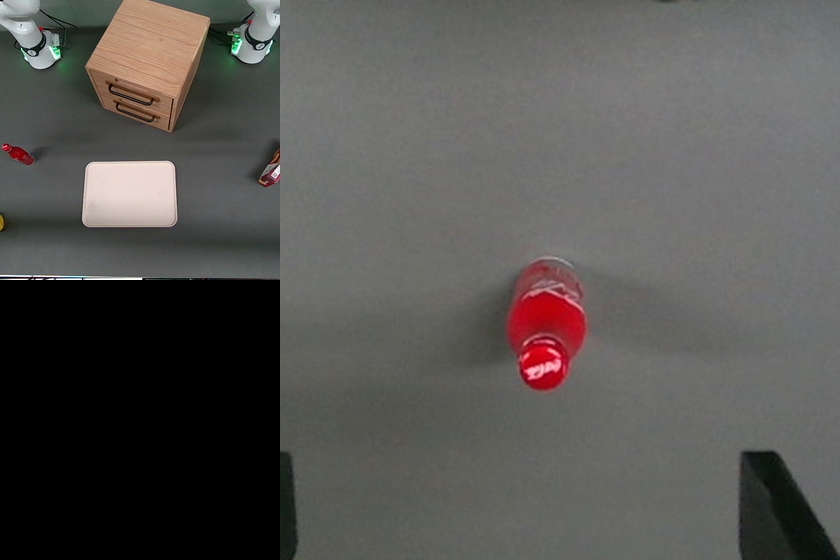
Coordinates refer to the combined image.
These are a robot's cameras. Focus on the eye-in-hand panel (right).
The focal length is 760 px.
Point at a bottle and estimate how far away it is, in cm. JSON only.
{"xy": [547, 321], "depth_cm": 46.0}
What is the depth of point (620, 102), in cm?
58.4
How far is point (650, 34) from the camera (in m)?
0.578
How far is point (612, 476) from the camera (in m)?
0.619
